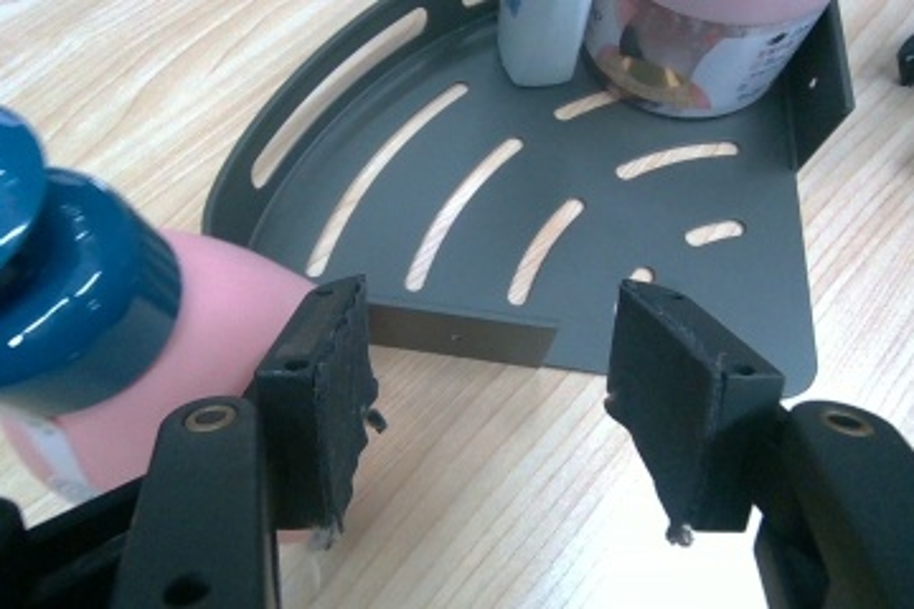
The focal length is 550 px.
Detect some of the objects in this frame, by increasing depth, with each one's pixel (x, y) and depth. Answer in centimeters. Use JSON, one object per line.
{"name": "pink bottle", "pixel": [671, 57], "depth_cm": 22.0}
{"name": "light blue bottle", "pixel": [539, 41], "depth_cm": 22.9}
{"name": "black metal corner shelf", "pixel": [410, 97], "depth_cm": 25.6}

